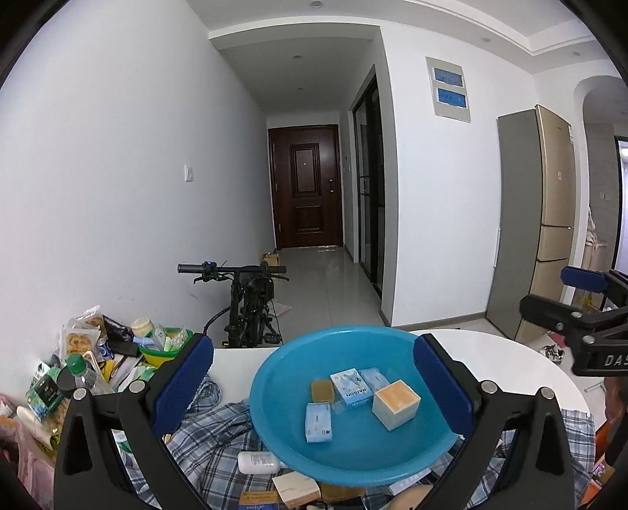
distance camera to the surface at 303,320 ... 81.9in
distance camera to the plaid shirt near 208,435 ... 11.2in
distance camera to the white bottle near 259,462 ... 10.0in
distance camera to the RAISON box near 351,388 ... 16.3in
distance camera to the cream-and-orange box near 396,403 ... 12.8in
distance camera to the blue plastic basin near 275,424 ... 11.6in
